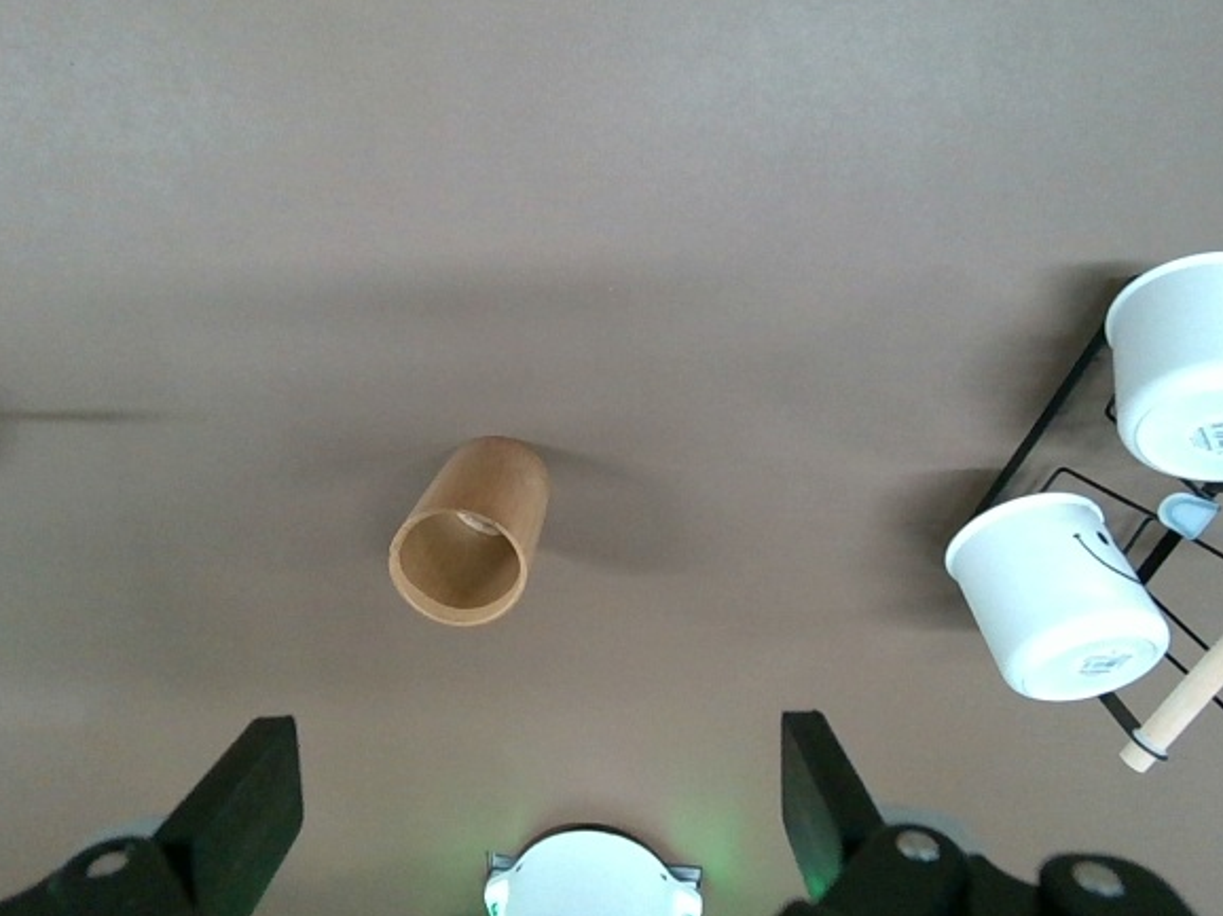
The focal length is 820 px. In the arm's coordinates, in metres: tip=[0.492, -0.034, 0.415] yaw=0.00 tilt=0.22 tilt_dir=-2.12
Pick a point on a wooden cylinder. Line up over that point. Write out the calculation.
Wooden cylinder: pixel (1169, 728)
Where the gripper would land: (644, 329)
Gap right in the image ≈ 0.288 m
Gap up in the image ≈ -0.182 m
Image right, in the arm's axes = (cos(yaw), sin(yaw)) = (cos(0.00), sin(0.00)) = (1.000, 0.000)
Image up, in the arm's axes = (-sin(yaw), cos(yaw)) = (0.000, 1.000)
Move = gap right · image right + gap up · image up = 0.288 · (1.000, 0.000) + (-0.182) · (0.000, 1.000) = (0.288, -0.182) m
Target = tip + move = (0.492, -0.034) + (0.288, -0.182) = (0.780, -0.216) m
Distance to move = √(0.288² + (-0.182)²) = 0.341 m
Lined up already (within 0.02 m)? 0.341 ≥ 0.02, so no
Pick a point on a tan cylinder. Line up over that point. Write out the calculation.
Tan cylinder: pixel (462, 548)
Where the gripper would land: (644, 329)
Gap right in the image ≈ -0.121 m
Gap up in the image ≈ -0.141 m
Image right, in the arm's axes = (cos(yaw), sin(yaw)) = (cos(0.00), sin(0.00)) = (1.000, 0.000)
Image up, in the arm's axes = (-sin(yaw), cos(yaw)) = (0.000, 1.000)
Move = gap right · image right + gap up · image up = -0.121 · (1.000, 0.000) + (-0.141) · (0.000, 1.000) = (-0.121, -0.141) m
Target = tip + move = (0.492, -0.034) + (-0.121, -0.141) = (0.371, -0.175) m
Distance to move = √((-0.121)² + (-0.141)²) = 0.186 m
Lined up already (within 0.02 m)? 0.186 ≥ 0.02, so no
